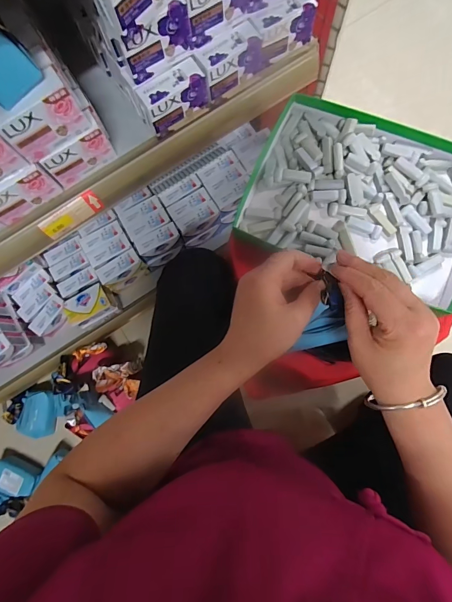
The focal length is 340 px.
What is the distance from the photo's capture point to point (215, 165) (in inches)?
29.70

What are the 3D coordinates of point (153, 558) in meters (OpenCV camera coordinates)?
(-0.041, 0.146, 0.191)

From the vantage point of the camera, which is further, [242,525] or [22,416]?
[22,416]

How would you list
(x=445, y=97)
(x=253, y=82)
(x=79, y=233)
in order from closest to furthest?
(x=253, y=82) → (x=79, y=233) → (x=445, y=97)

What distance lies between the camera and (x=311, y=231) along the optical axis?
47.0 centimetres

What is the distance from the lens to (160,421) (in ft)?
1.029

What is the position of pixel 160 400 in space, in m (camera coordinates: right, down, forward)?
(-0.061, 0.094, 0.317)

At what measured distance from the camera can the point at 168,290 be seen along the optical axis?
1.685ft

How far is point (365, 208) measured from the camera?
479 millimetres

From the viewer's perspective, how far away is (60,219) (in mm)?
501

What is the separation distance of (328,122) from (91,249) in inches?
20.72

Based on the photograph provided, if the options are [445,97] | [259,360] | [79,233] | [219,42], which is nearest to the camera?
[259,360]

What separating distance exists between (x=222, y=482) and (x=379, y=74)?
1.233m

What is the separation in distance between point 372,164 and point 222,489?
1.479ft

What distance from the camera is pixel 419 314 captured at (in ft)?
0.866

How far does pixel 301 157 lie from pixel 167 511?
44.9 cm

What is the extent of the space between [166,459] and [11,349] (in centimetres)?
58.8

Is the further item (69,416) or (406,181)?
(69,416)

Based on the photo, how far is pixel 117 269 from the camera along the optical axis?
0.728 m

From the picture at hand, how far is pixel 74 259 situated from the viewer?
0.803 meters

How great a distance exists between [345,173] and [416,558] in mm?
438

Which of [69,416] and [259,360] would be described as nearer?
[259,360]

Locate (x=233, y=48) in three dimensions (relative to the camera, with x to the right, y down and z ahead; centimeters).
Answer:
(1.0, -33.7, 44.9)
